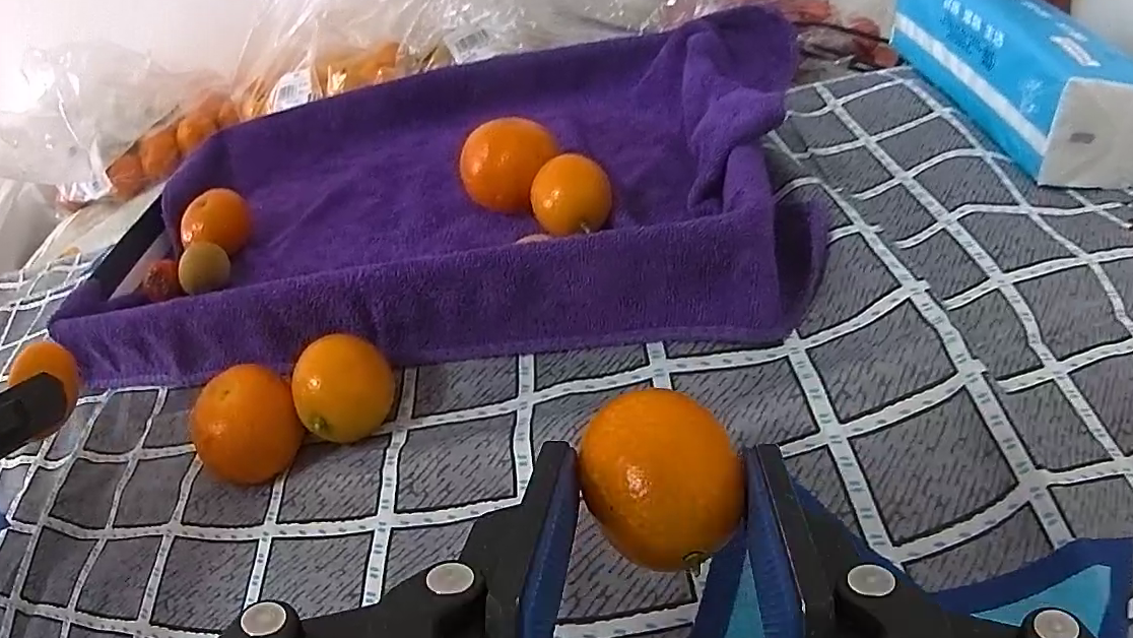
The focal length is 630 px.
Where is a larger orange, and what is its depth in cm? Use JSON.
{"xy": [498, 158], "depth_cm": 24.1}
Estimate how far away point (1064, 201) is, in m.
0.228
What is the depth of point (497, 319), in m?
0.192
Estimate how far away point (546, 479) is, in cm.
10.2
